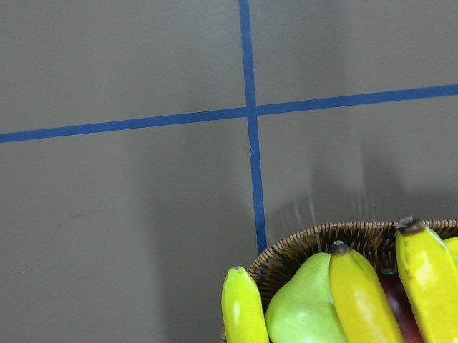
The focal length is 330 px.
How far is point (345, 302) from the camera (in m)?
0.231
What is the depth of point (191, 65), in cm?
34.3
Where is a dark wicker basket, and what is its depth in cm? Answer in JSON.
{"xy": [277, 264], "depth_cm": 30.8}
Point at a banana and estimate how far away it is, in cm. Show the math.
Location: (368, 319)
Edges: (335, 305), (381, 287)
Size in the image = √((381 − 335)² + (305 − 287)²) = 49 px
Real size ≈ 3.5 cm
Depth = focal length × real size ÷ size in the image = 330 × 3.5 ÷ 49 = 23.6 cm
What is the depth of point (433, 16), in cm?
31.3
